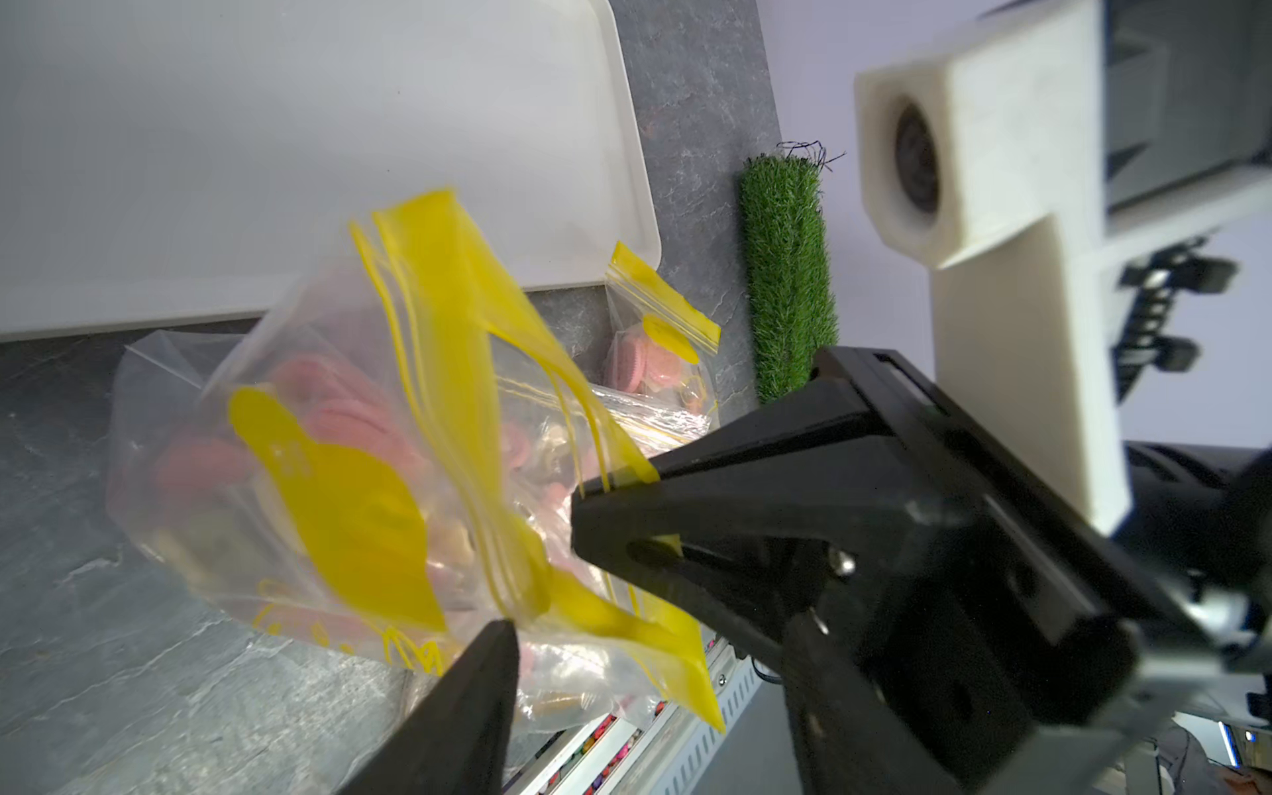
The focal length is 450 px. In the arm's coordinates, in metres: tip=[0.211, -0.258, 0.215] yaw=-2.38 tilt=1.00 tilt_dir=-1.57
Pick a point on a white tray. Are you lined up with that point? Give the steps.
White tray: at (205, 130)
Going straight down, the gripper lands at: (357, 551)
Error right in the picture ≈ -0.078 m
Error up in the picture ≈ 0.173 m
Picture right, in the arm's axes = (cos(yaw), sin(yaw)) = (cos(-2.38), sin(-2.38)) = (-0.724, -0.690)
Picture up, in the arm's axes = (-sin(yaw), cos(yaw)) = (0.690, -0.724)
Move = error right × picture right + error up × picture up = -0.078 × (-0.724, -0.690) + 0.173 × (0.690, -0.724) = (0.176, -0.071) m
Target = tip + move = (0.211, -0.258) + (0.176, -0.071) = (0.387, -0.329) m
Distance to move = √(0.176² + (-0.071)²) = 0.190 m
Lined up (within 0.02 m)? 0.190 ≥ 0.02, so no
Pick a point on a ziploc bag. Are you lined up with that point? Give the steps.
Ziploc bag: at (664, 346)
Going straight down, the gripper lands at: (357, 551)
Error right in the picture ≈ 0.177 m
Error up in the picture ≈ 0.126 m
Picture right, in the arm's axes = (cos(yaw), sin(yaw)) = (cos(-2.38), sin(-2.38)) = (-0.724, -0.690)
Picture up, in the arm's axes = (-sin(yaw), cos(yaw)) = (0.690, -0.724)
Move = error right × picture right + error up × picture up = 0.177 × (-0.724, -0.690) + 0.126 × (0.690, -0.724) = (-0.041, -0.213) m
Target = tip + move = (0.211, -0.258) + (-0.041, -0.213) = (0.170, -0.471) m
Distance to move = √((-0.041)² + (-0.213)²) = 0.217 m
Lined up (within 0.02 m)? 0.217 ≥ 0.02, so no
